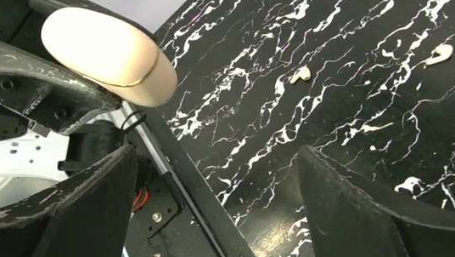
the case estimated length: 5.7 cm
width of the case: 2.5 cm
